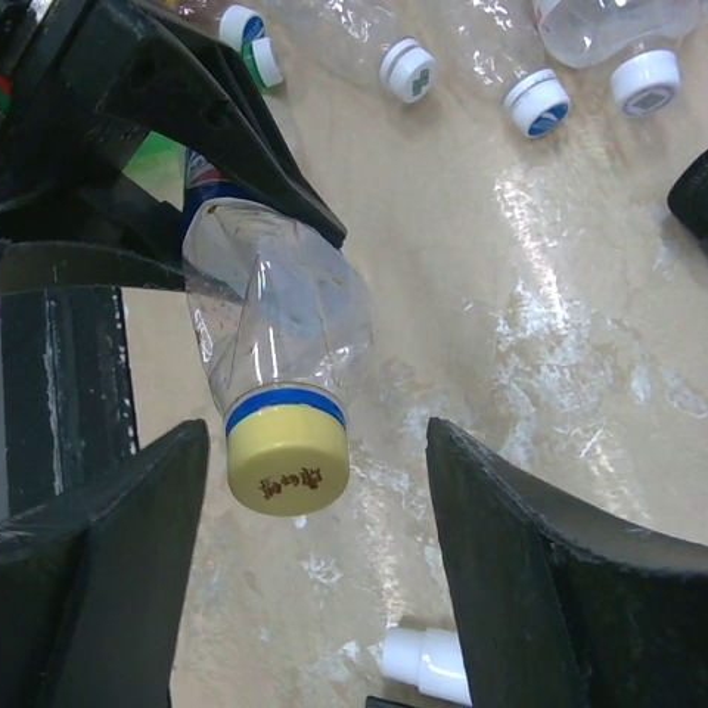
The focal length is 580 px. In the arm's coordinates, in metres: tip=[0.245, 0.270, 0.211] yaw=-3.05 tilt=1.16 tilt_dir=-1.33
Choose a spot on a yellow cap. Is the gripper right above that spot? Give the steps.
Yellow cap: at (286, 462)
Going straight down, the gripper lands at: (314, 432)
Error right in the image: about -0.001 m
Error up in the image: about -0.009 m
Image right, in the arm's axes = (cos(yaw), sin(yaw)) = (cos(-3.05), sin(-3.05)) = (-0.996, -0.091)
Image up, in the arm's axes = (-sin(yaw), cos(yaw)) = (0.091, -0.996)
Move = error right * image right + error up * image up = -0.001 * (-0.996, -0.091) + (-0.009) * (0.091, -0.996) = (0.000, 0.009) m
Goal = tip + move = (0.245, 0.270) + (0.000, 0.009) = (0.245, 0.279) m
Length of the move = sqrt(0.000^2 + 0.009^2) = 0.009 m
Lined up (within 0.02 m)? 0.009 < 0.02, so yes
